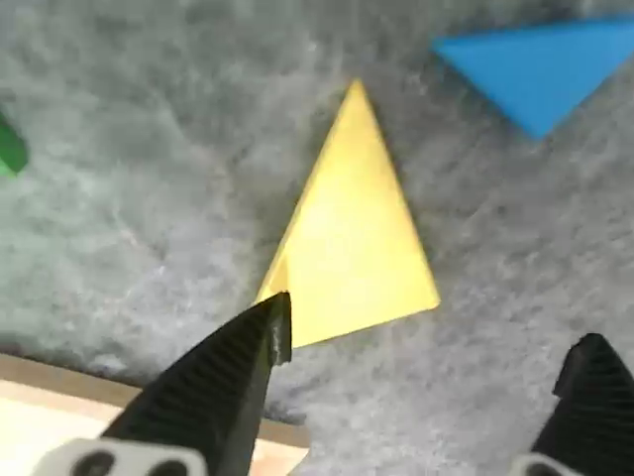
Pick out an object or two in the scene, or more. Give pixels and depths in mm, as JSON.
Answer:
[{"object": "bright blue triangle", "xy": [535, 69], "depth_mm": 97}]

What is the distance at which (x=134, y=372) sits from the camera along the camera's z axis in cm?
15.8

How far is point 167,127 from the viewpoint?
10.7cm

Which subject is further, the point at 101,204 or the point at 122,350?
the point at 122,350

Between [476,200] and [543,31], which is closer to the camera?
[543,31]

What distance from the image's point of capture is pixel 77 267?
0.425ft

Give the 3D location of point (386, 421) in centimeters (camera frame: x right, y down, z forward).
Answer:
(3.1, 7.8, 18.6)

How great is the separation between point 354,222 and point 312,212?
0.012 m

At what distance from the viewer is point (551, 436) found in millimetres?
80

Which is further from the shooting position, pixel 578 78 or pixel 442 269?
pixel 442 269

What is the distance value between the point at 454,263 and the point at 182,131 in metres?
0.087

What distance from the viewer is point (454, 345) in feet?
0.525

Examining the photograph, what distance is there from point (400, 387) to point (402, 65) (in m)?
0.121

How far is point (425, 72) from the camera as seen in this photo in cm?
10.3

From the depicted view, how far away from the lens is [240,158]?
113 mm

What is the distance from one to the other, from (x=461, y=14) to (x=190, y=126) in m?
0.065

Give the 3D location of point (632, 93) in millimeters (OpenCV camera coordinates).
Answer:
(78, -34, 109)

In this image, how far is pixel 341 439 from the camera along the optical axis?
192 mm
